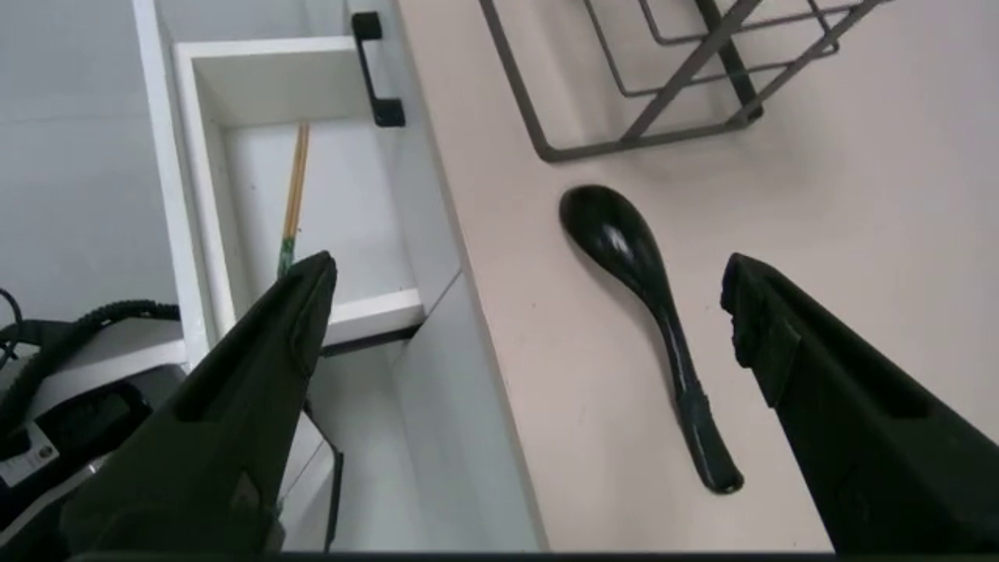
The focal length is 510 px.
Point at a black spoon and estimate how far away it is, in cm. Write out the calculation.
Location: (604, 225)
Opposite edges: (583, 186), (742, 477)
Size in pixels = √((742 - 583)² + (477 - 186)²) = 332 px
True size ≈ 16.1 cm
Depth = focal length · true size / size in pixels = 510 · 16.1 / 332 = 24.7 cm
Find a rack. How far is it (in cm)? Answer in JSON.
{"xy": [726, 24], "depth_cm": 19.2}
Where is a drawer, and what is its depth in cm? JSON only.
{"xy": [266, 80], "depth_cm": 57.7}
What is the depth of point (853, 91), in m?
0.365
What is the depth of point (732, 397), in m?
0.264
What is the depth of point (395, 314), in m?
0.521
